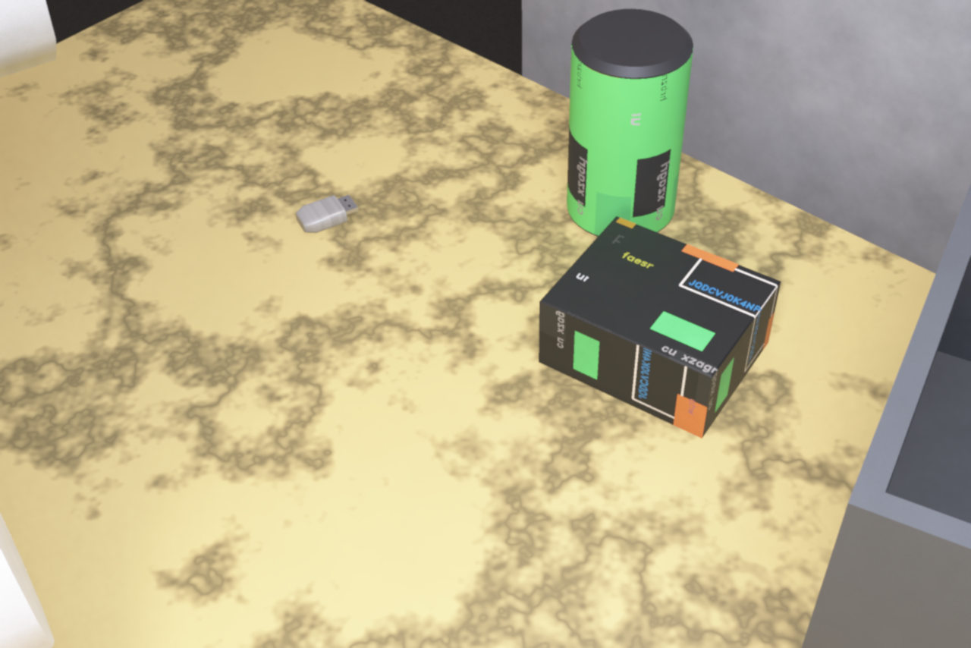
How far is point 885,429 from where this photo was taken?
0.328 m

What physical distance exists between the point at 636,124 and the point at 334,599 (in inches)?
11.69

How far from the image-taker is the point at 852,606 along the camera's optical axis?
339 millimetres

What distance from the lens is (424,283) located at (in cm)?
69.4

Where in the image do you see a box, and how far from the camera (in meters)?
(657, 324), 0.599 meters

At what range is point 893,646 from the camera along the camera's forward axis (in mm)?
342

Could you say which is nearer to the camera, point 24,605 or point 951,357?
point 24,605

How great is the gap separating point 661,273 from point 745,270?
4.4 cm

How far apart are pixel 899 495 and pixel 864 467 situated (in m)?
0.279

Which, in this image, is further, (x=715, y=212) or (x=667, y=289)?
(x=715, y=212)

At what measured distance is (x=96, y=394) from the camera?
0.639m

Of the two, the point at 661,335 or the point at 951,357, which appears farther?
the point at 951,357

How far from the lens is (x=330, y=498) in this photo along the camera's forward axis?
1.927ft

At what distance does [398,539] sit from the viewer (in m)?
0.569

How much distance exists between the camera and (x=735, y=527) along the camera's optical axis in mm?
569

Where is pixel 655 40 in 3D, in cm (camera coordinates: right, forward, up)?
(9.2, 64.5, 15.3)

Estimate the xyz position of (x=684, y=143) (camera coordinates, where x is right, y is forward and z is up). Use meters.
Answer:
(0.212, 1.270, 0.192)

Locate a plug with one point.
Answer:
(325, 213)

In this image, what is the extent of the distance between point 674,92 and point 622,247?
8.9cm
